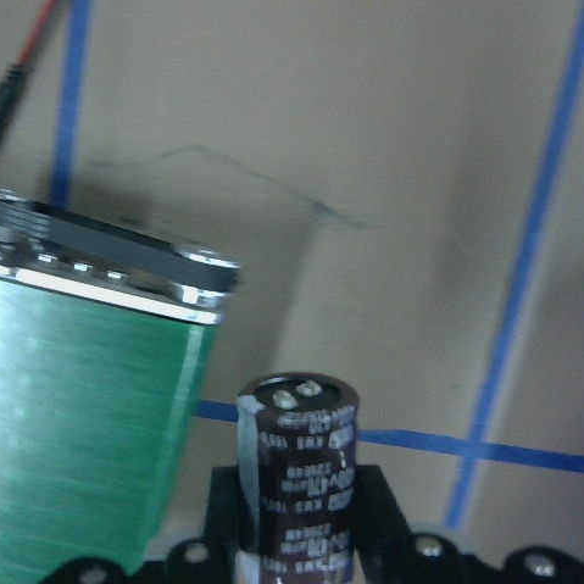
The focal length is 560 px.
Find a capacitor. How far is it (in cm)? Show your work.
Position in the image: (296, 430)
Endpoints: (240, 477), (353, 478)
Size in the image = √((353 - 240)² + (478 - 477)²) = 113 px
Actual size ≈ 2.8 cm
Depth = focal length · actual size / size in the image = 560 · 2.8 / 113 = 13.9 cm
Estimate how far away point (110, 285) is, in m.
0.223
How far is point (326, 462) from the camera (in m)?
0.133
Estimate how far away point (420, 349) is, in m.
0.299
